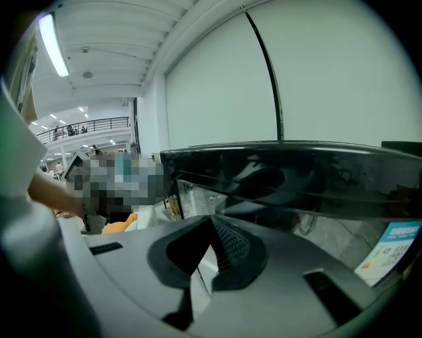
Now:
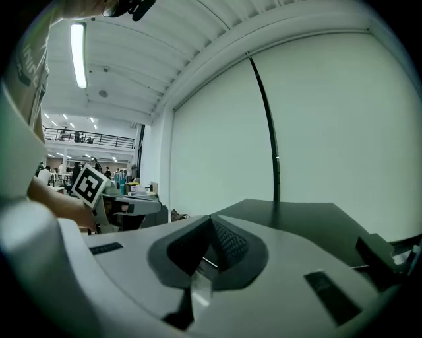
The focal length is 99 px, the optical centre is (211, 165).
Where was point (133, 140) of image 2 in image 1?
[127, 118]
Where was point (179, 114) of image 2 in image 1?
[171, 79]
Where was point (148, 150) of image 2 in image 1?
[144, 123]
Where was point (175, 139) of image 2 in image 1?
[170, 105]
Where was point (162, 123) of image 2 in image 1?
[154, 91]
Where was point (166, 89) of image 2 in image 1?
[154, 54]
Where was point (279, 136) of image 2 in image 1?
[281, 88]
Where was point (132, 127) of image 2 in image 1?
[124, 105]
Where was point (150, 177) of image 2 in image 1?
[150, 150]
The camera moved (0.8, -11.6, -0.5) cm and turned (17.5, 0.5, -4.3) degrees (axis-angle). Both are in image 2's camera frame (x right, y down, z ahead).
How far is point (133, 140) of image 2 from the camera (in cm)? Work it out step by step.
Same point in image 1: (127, 118)
Lens distortion: too large to triangulate
Estimated depth ~ 614.9 cm
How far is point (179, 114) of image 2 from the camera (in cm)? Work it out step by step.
Same point in image 1: (171, 79)
Lens distortion: too large to triangulate
Estimated depth ~ 175.0 cm
